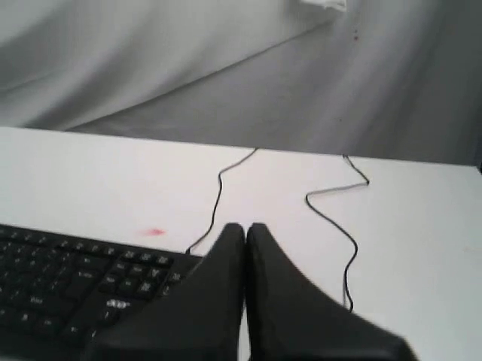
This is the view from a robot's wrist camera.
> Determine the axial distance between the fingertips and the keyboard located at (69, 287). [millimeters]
188 millimeters
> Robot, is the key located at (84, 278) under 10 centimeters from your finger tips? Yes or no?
no
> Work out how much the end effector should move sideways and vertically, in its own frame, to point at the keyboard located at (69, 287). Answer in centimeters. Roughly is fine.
left: 16 centimeters, down: 16 centimeters
